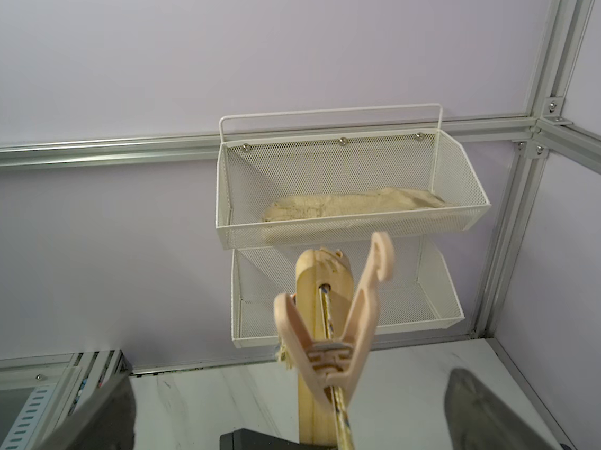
What distance separates pixel (536, 440) from the camera?
(A) 36.2 cm
(B) 12.6 cm
(C) 21.4 cm
(D) 7.4 cm
(D)
how far apart pixel (516, 447) and pixel (184, 449)
(A) 29.4 cm
(B) 60.6 cm
(C) 125.0 cm
(B)
does pixel (184, 449) sit further than 130 cm away from the lens
(A) No
(B) Yes
(A)
Which is closest to the camera between pixel (516, 447) and pixel (475, 155)?
(A) pixel (516, 447)
(B) pixel (475, 155)
(A)
Quick one: depth of pixel (378, 206)?
(A) 52.1 cm
(B) 25.1 cm
(C) 108.0 cm
(D) 12.1 cm
(A)
How far is pixel (378, 206) located from pixel (536, 440)?
(A) 45.6 cm
(B) 87.9 cm
(A)
